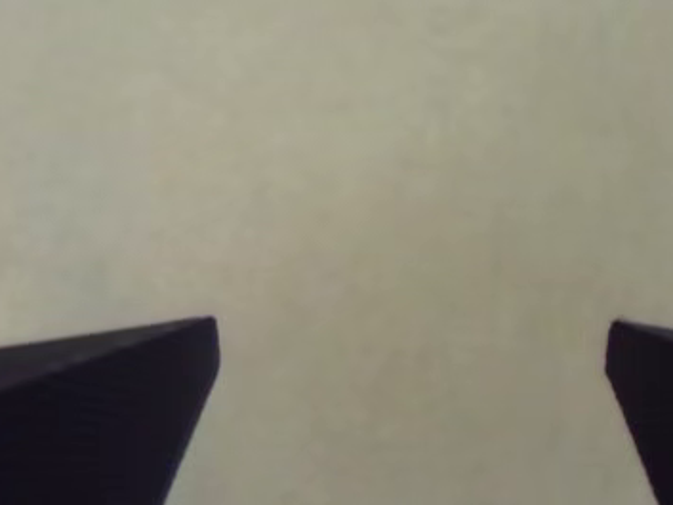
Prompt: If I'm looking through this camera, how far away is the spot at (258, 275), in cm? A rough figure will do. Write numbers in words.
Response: Twenty-six centimetres.

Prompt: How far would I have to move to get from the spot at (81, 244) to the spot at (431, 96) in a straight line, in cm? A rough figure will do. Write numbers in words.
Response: Sixteen centimetres.

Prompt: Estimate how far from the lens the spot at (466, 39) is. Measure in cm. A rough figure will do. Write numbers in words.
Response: Twenty-eight centimetres.

